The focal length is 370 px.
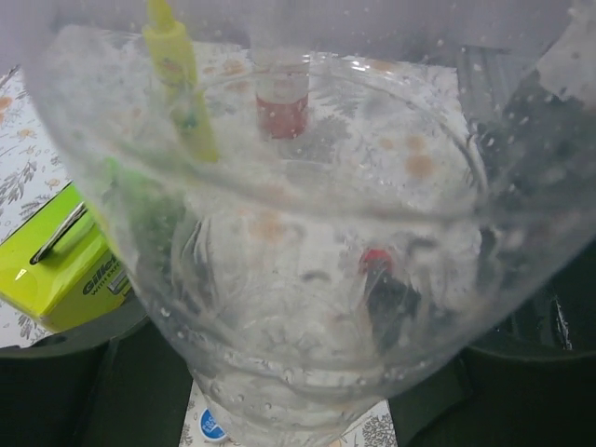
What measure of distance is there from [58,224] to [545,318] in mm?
423

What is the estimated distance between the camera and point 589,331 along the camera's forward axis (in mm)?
350

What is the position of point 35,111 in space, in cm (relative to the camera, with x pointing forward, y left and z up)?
(53.1, 37.5, 17.0)

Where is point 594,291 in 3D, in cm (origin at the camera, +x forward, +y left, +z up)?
(37.4, -31.5, -6.6)

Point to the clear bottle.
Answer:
(307, 279)

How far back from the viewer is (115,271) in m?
0.209

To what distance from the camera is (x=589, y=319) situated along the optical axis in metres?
0.356

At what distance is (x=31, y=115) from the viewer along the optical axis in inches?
20.67

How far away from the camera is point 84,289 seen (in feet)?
0.622

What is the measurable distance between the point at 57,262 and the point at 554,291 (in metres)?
0.439

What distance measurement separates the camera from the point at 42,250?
184 mm

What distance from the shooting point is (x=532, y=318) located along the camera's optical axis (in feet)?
1.179

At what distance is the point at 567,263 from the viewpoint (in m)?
0.391

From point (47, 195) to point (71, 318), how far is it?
1.070ft
